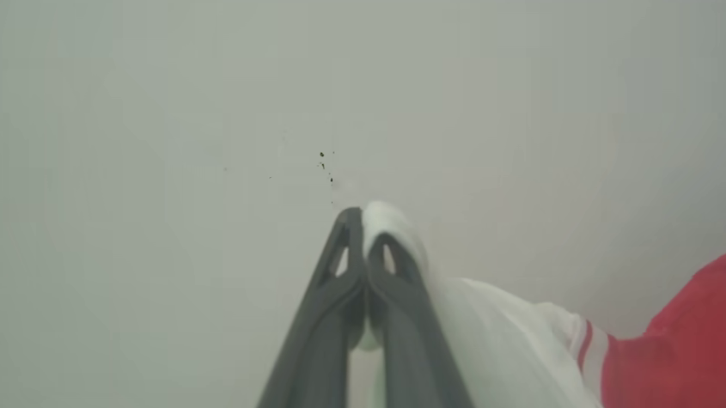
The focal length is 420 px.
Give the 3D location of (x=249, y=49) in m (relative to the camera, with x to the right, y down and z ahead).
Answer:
(-0.108, -0.148, 0.400)

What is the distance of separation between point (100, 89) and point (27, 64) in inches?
2.64

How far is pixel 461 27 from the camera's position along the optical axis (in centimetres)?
41.6

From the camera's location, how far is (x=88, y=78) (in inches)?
15.31

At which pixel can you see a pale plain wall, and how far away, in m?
(181, 63), 0.397 m

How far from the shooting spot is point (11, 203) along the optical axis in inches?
15.16

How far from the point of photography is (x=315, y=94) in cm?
41.2

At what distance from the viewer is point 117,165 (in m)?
0.398

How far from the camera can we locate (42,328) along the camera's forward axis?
1.183ft

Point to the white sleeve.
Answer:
[507,373]

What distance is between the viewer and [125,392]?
1.354 ft

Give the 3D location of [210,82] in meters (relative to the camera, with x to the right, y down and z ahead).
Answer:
(-0.145, -0.116, 0.401)

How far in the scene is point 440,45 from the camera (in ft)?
1.365

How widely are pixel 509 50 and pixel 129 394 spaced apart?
51.2 centimetres

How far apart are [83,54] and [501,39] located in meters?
0.404

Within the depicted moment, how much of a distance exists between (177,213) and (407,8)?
0.304 meters
